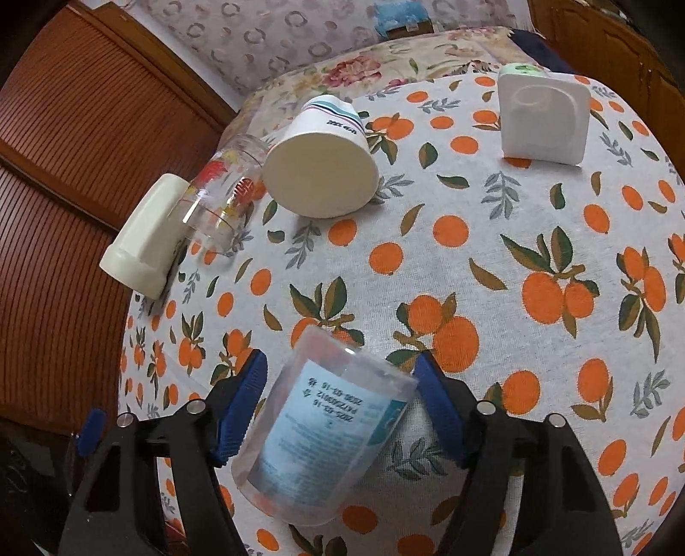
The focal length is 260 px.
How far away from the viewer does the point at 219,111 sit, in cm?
around 107.5 centimetres
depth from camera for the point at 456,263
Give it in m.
around 0.133 metres
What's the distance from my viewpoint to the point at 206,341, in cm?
around 20.3 centimetres
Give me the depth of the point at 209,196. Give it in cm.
around 18.6 centimetres
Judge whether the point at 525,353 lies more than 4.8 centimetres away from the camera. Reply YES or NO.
YES
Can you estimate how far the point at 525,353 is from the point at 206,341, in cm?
around 22.9 centimetres
